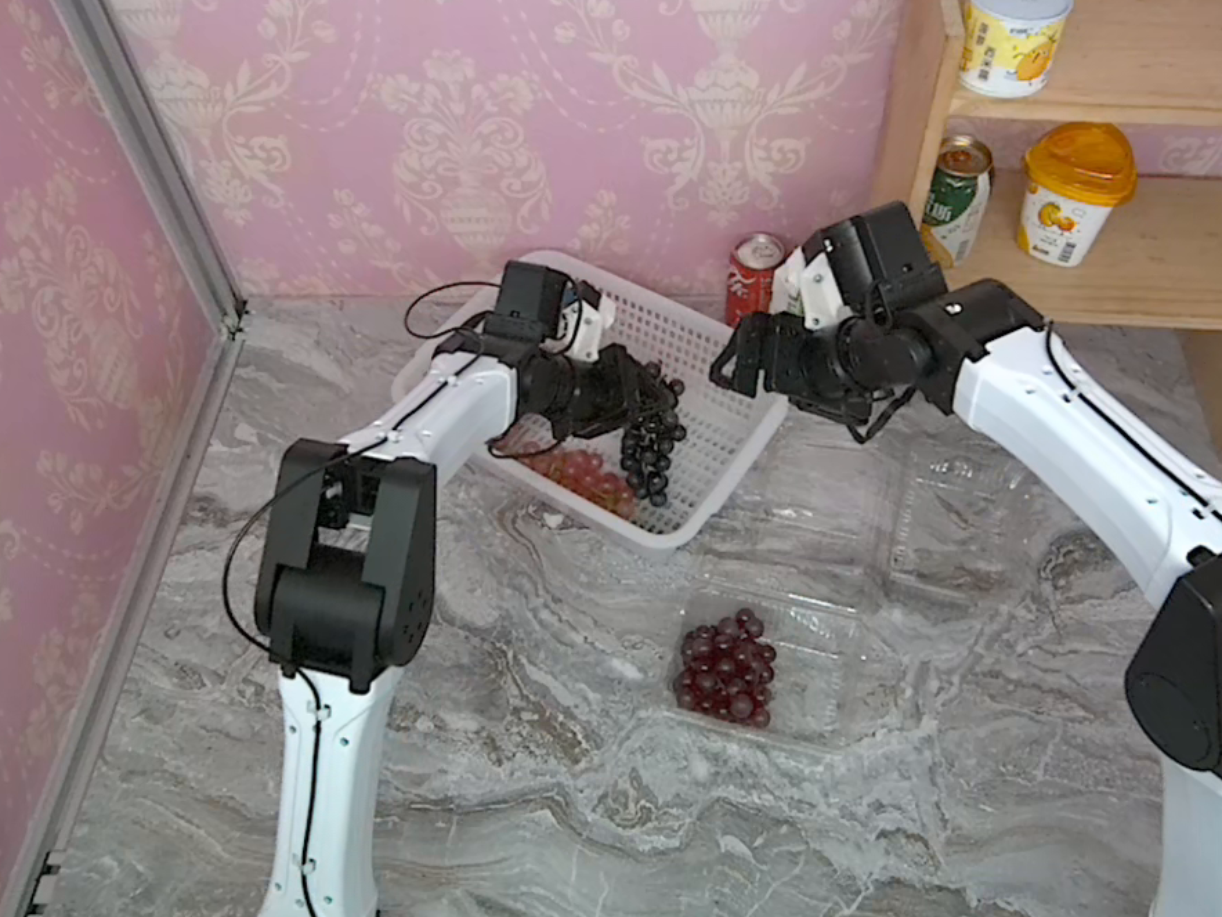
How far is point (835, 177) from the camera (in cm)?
107.6
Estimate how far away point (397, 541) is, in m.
0.603
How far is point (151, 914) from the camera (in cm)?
81.2
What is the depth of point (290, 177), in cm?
112.4
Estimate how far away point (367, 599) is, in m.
0.605
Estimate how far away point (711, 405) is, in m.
1.111
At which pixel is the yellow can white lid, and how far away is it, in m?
(1013, 22), 0.728 m
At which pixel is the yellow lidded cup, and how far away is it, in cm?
(1076, 173), 89.6 cm
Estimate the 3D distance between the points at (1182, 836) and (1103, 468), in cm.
23.6
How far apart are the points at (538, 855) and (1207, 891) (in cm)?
49.2
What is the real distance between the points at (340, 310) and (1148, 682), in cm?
97.2
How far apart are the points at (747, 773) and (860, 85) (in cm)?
65.3
